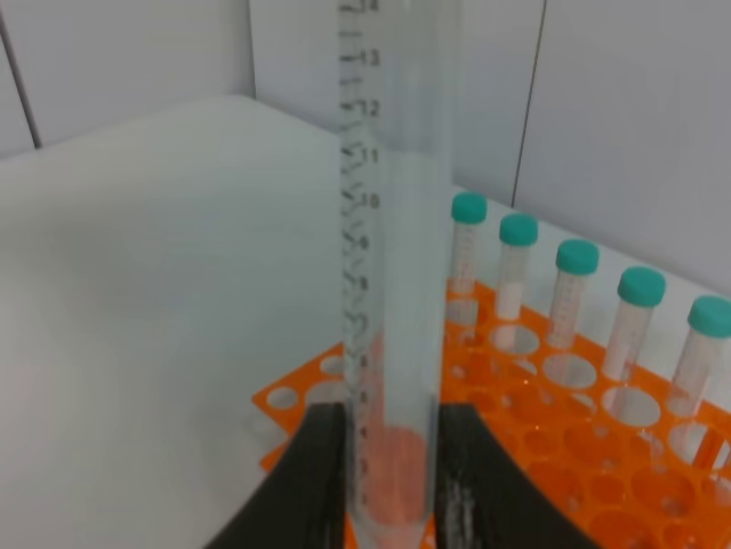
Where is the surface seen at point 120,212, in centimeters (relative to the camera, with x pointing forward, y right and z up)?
(59.3, -21.0, 5.4)

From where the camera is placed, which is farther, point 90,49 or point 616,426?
point 90,49

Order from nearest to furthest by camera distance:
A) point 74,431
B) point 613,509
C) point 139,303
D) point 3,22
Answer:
point 613,509
point 74,431
point 139,303
point 3,22

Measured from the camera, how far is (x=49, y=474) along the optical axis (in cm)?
37.2

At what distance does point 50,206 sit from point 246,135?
21.1 centimetres

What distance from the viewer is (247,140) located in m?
0.719

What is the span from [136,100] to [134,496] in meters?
0.497

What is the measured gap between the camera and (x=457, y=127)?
2.069ft

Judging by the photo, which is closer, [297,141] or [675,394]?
[675,394]

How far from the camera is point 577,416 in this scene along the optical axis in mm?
363

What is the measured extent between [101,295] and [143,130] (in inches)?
11.24

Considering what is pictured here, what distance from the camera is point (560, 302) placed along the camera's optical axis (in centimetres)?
37.2

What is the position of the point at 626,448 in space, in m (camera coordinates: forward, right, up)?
(0.347, 0.128, -0.085)

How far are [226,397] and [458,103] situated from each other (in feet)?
1.125

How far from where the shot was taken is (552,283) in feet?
1.728

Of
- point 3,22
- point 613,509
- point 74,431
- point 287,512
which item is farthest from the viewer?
point 3,22

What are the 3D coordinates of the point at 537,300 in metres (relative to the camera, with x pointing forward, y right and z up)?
(0.508, 0.123, -0.018)

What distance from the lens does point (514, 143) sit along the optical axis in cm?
59.9

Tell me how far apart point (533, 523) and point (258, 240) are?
0.499m

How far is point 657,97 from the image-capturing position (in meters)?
0.499

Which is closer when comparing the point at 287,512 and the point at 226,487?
the point at 287,512

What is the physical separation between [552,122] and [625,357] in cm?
26.4

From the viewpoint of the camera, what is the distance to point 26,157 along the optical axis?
2.197ft
